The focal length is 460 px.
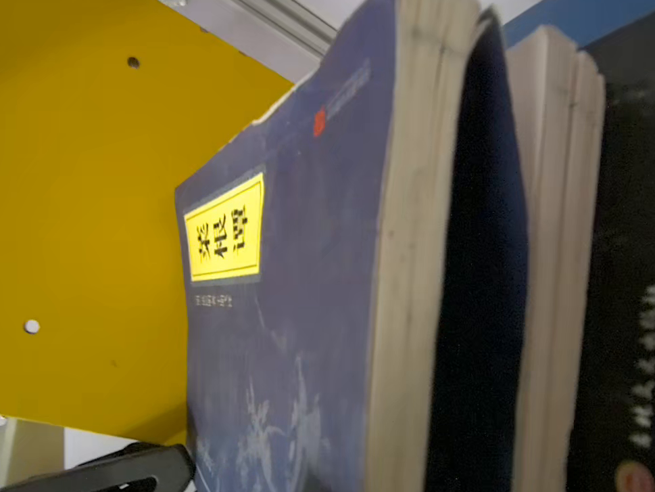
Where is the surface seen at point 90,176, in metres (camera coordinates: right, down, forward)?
(-0.114, -0.031, 0.220)

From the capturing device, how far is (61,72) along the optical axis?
21.7cm

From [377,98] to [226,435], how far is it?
0.394 ft

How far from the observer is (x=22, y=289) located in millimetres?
202

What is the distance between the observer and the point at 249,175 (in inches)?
5.30

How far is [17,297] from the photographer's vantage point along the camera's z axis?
0.200 metres

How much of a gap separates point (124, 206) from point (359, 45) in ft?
0.608

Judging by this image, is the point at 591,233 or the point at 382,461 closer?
the point at 382,461

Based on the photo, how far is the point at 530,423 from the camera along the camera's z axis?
0.256 ft

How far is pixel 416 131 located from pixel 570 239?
0.042m

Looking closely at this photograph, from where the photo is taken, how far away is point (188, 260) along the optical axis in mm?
219

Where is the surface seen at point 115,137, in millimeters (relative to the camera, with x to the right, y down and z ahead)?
(-105, -50, 226)

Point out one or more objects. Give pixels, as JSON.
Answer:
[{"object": "top navy book", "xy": [288, 308]}]

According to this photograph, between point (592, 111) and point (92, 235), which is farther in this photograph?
point (92, 235)

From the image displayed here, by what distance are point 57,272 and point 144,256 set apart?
1.51 inches

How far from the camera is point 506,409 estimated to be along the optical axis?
79 millimetres

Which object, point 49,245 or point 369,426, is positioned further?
point 49,245

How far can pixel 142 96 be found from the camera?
9.21 inches
